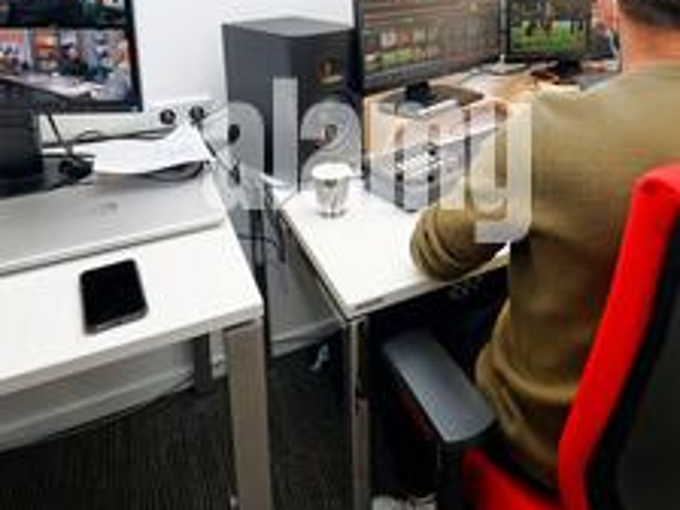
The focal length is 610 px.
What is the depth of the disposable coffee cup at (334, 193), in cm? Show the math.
Endpoints: (331, 160), (331, 218)
True size: about 11.7 cm
Size in pixels = 218 - 160 = 58 px
Depth = focal length * true size / size in pixels = 610 * 11.7 / 58 = 123.1 cm
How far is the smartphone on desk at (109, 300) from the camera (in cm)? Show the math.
Endpoints: (81, 306), (143, 288)
True size: about 9.6 cm
Size in pixels = sqrt((143 - 81)^2 + (306 - 288)^2) = 65 px
Depth = focal length * true size / size in pixels = 610 * 9.6 / 65 = 90.1 cm
